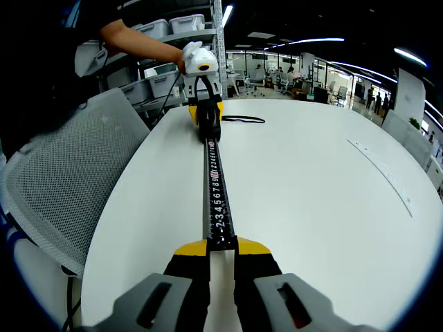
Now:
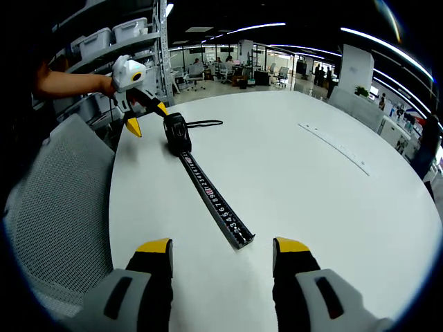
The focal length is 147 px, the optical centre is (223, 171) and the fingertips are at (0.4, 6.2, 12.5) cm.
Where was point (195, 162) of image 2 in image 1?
[217, 147]
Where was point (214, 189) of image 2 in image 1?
[221, 174]
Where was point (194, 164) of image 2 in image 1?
[214, 148]
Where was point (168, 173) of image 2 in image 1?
[187, 157]
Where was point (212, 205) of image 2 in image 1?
[209, 188]
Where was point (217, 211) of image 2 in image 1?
[209, 195]
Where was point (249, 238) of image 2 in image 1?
[230, 241]
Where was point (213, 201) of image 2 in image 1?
[212, 185]
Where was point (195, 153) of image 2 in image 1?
[223, 142]
